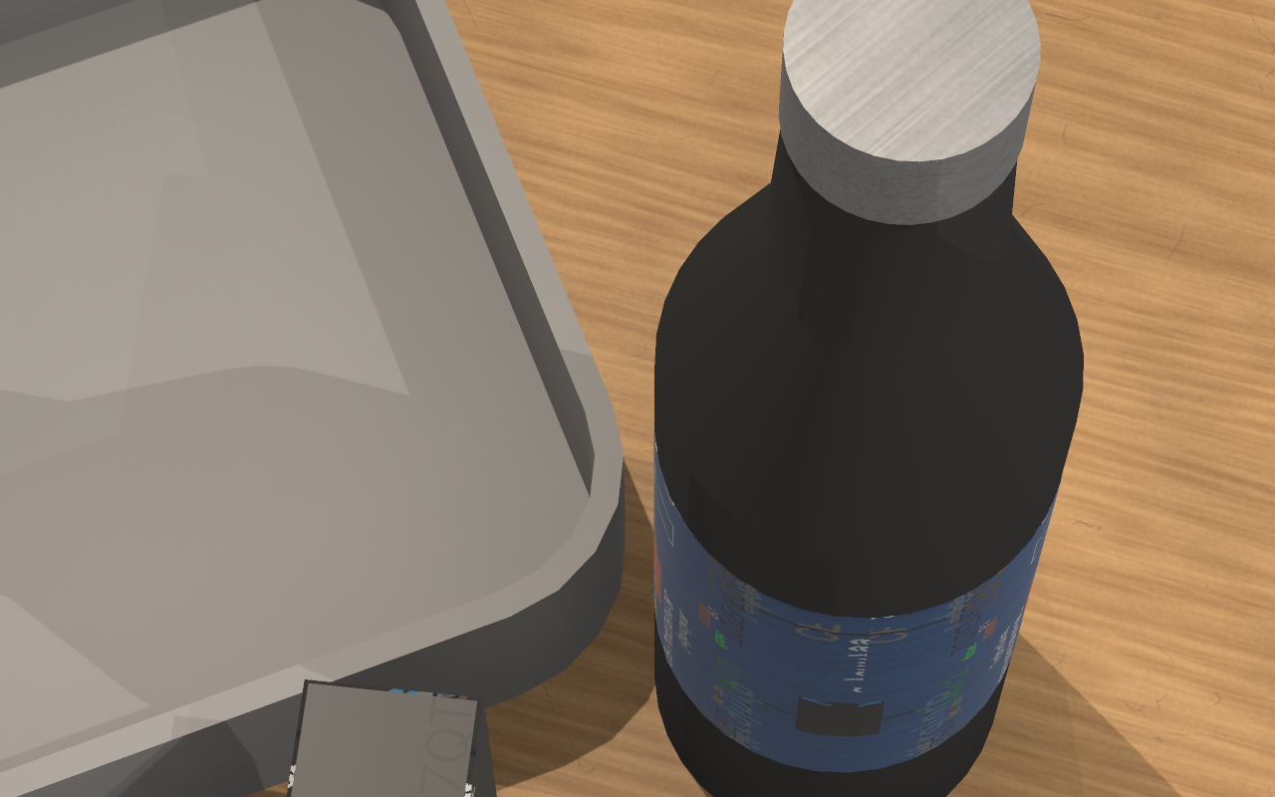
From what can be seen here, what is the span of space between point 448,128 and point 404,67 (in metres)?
0.026

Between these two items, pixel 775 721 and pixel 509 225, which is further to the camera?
pixel 509 225

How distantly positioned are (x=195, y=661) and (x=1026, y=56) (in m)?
0.259

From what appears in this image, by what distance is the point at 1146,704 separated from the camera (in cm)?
64.1

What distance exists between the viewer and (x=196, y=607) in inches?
25.41

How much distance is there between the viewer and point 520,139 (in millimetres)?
684

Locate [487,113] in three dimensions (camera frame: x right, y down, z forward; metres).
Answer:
(-0.026, -0.049, 0.639)

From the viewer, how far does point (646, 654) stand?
645 millimetres

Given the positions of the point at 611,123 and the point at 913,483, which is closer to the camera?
the point at 913,483

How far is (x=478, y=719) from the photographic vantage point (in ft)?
1.851

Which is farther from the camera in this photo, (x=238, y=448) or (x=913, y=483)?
(x=238, y=448)

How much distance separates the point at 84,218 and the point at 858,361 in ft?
0.785

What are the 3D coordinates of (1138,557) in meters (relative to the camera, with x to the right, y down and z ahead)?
(0.088, 0.028, 0.651)

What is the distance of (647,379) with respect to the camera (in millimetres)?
665

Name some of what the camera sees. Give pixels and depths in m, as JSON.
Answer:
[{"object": "bottle", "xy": [862, 416], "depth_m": 0.483}]

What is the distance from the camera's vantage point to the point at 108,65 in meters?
0.686

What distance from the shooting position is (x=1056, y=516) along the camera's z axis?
2.147ft

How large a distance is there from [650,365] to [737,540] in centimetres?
15.4
